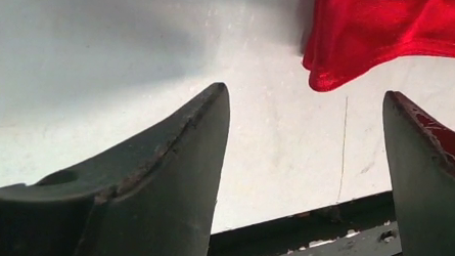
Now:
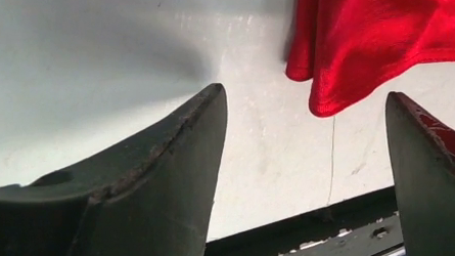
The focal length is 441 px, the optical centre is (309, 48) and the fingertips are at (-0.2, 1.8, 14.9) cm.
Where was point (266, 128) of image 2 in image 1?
[281, 119]
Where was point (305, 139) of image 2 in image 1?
[317, 133]
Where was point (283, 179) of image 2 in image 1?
[295, 173]
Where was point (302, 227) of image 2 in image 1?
[311, 225]
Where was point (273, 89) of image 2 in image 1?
[290, 80]
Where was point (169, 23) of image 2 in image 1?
[197, 9]
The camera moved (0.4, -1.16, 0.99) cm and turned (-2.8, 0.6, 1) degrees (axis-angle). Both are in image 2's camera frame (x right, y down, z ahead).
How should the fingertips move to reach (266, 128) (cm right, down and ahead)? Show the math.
In image 1: (281, 119)
Lens distortion: small
With the camera's turn undone = (281, 119) rotated by (2.8, -0.6, -1) degrees = (278, 98)
Shift in y = 98 - 128 = -30 px
Pixels from centre = 98 - 48 = 50 px
Depth = (focal length · move down - pixels from centre · move ahead) / shift = (441 · (-1.16) - 50 · 0.99) / (-30) = (-511.56 - 49.5) / (-30) = -561.06 / (-30) = 18.7 cm
Right of the camera = (x - centre x) · depth / focal length = (266 - 309) · 18.7 / 441 = -1.8 cm
Down from the camera = (y - centre y) · depth / focal length = (128 - 48) · 18.7 / 441 = 3.4 cm
From the fingertips = (right, down, depth) - fingertips = (-1.8, 3.4, 18.7) - (-0.2, 1.8, 14.9) = (-1.6, 1.6, 3.8) cm
Would closing now pinch that exact spot? no
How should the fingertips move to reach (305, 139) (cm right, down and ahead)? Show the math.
In image 1: (317, 133)
Lens distortion: small
With the camera's turn undone = (317, 133) rotated by (2.8, -0.6, -1) degrees = (314, 111)
Shift in y = 111 - 139 = -28 px
Pixels from centre = 111 - 48 = 63 px
Depth = (focal length · move down - pixels from centre · move ahead) / shift = (441 · (-1.16) - 63 · 0.99) / (-28) = (-511.56 - 62.37) / (-28) = -573.93 / (-28) = 20.5 cm
Right of the camera = (x - centre x) · depth / focal length = (305 - 309) · 20.5 / 441 = -0.2 cm
Down from the camera = (y - centre y) · depth / focal length = (139 - 48) · 20.5 / 441 = 4.2 cm
From the fingertips = (right, down, depth) - fingertips = (-0.2, 4.2, 20.5) - (-0.2, 1.8, 14.9) = (0.0, 2.4, 5.6) cm
Would closing now pinch that exact spot? no
